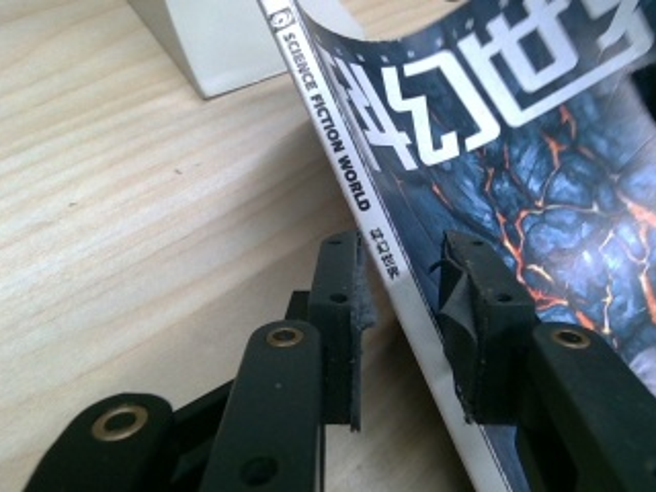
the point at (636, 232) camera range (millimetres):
146
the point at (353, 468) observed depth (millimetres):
124
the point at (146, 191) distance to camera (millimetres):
145
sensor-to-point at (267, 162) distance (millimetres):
160
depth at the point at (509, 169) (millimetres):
155
